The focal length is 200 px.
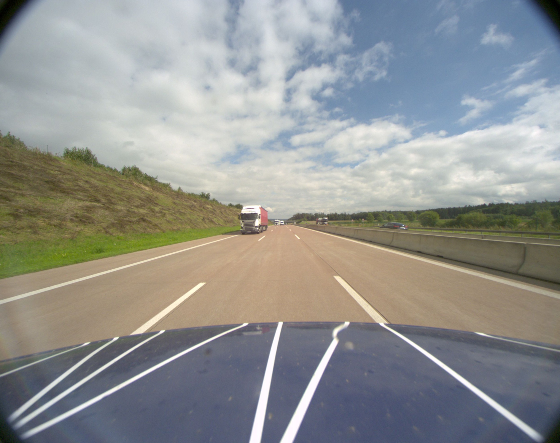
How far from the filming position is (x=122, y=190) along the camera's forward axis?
27.0m

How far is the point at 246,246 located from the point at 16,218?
13771mm

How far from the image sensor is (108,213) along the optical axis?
18880 millimetres

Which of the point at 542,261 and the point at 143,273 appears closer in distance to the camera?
the point at 542,261

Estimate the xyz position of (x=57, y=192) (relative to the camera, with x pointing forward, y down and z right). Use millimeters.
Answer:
(16983, -2669, -19310)

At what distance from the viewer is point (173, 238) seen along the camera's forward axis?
20788 mm

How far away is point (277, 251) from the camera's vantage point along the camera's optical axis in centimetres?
1114

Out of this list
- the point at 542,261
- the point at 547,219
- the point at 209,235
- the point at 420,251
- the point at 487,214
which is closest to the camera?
the point at 542,261

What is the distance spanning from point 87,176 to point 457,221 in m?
108

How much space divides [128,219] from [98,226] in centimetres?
405

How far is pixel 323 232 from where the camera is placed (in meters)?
26.5

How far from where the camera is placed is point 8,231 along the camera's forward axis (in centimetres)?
1070

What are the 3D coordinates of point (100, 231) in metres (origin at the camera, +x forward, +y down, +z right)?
(15.71, 0.59, -14.41)

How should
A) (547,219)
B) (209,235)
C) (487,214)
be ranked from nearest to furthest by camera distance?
(209,235) → (547,219) → (487,214)

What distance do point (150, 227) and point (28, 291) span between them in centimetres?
1800

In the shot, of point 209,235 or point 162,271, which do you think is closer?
point 162,271

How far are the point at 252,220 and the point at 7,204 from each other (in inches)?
753

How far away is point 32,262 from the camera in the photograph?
30.8ft

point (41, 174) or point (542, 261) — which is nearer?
point (542, 261)

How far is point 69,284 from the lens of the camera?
5.94m

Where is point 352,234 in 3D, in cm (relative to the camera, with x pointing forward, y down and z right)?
(1759, 97, 634)

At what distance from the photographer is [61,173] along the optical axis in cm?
2081

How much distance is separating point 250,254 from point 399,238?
26.1ft
